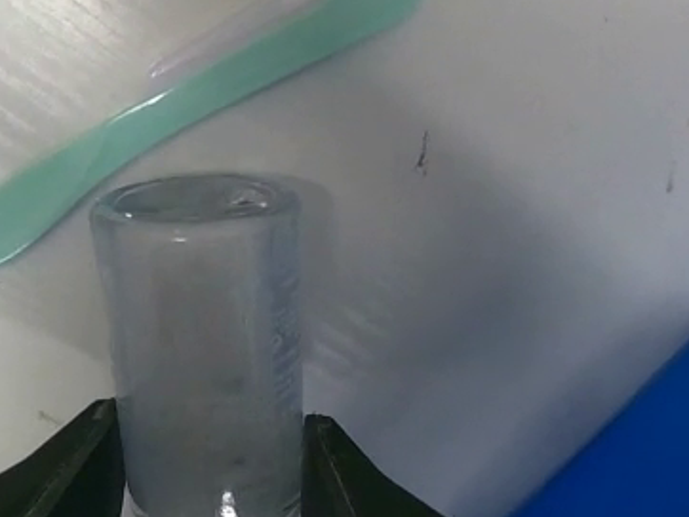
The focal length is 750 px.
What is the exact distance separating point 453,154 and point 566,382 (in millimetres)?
61

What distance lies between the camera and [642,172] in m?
0.161

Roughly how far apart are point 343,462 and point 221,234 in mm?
41

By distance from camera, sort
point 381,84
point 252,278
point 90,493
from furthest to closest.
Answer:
point 381,84 > point 252,278 > point 90,493

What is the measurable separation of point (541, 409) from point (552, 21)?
0.084 meters

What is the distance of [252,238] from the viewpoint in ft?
0.403

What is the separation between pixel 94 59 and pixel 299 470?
0.086 meters

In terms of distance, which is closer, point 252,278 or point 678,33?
point 252,278

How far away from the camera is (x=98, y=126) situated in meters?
0.137

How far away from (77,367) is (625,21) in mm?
126

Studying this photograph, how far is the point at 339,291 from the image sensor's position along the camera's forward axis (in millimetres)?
158

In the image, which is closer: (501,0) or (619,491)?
(501,0)

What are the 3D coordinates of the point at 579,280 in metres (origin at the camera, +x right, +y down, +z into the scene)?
(0.049, 0.005, 0.167)

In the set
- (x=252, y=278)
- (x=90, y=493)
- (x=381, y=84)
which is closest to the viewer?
(x=90, y=493)

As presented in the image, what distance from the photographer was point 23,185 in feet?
0.450

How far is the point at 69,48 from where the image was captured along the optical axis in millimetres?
132

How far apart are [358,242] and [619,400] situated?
75 millimetres

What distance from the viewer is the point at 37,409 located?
0.154 meters

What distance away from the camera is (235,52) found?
13.7 cm

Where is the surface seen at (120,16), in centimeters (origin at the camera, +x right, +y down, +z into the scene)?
(-3.9, -4.3, 13.2)

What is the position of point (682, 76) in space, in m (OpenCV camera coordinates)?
(0.063, -0.034, 0.156)

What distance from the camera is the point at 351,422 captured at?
0.169 m

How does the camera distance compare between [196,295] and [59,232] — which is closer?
[196,295]
